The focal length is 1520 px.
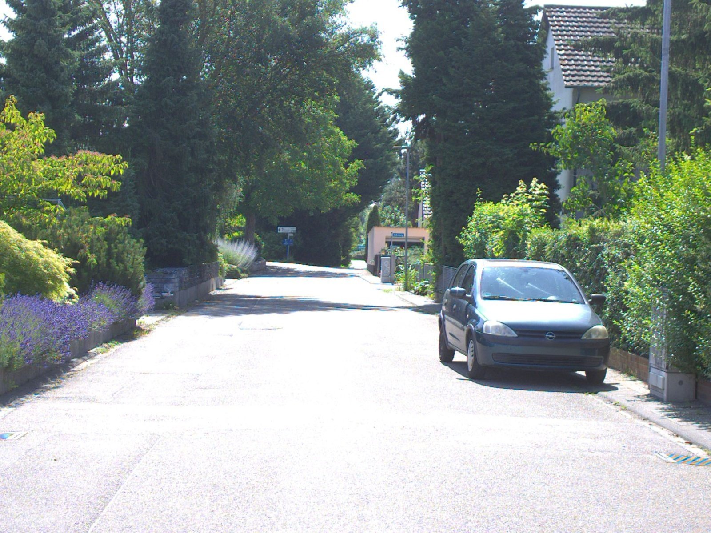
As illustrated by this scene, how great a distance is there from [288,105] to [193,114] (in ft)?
19.1

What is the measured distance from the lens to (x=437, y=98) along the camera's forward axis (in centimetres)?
4399

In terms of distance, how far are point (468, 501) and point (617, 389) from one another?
819cm

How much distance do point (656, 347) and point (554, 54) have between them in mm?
28501

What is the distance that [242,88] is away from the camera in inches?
1673

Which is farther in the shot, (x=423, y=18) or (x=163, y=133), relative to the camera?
(x=423, y=18)

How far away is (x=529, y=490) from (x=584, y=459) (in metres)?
1.84

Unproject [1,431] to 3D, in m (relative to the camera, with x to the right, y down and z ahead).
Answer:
(-2.83, 1.31, 12.14)

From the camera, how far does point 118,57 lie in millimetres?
43746

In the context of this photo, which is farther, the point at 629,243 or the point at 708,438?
the point at 629,243

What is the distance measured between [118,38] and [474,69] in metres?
10.3

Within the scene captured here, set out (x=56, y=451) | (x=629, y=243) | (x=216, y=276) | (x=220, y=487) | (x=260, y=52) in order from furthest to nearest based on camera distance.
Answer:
(x=216, y=276)
(x=260, y=52)
(x=629, y=243)
(x=56, y=451)
(x=220, y=487)

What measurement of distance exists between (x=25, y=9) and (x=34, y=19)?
90.3 inches

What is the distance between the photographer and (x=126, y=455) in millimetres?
10835

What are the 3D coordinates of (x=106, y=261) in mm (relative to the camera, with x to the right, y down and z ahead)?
(-3850, -70, 23479)

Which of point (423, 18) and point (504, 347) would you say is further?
point (423, 18)

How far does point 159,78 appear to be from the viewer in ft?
158

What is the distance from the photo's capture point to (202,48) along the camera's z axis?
39773 mm

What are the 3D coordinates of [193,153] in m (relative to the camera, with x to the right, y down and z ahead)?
(-4.18, -2.92, 39.27)

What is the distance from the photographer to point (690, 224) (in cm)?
1545

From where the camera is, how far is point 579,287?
19507 millimetres

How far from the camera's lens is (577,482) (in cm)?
1017

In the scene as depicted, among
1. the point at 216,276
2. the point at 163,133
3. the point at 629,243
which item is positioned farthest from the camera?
the point at 216,276
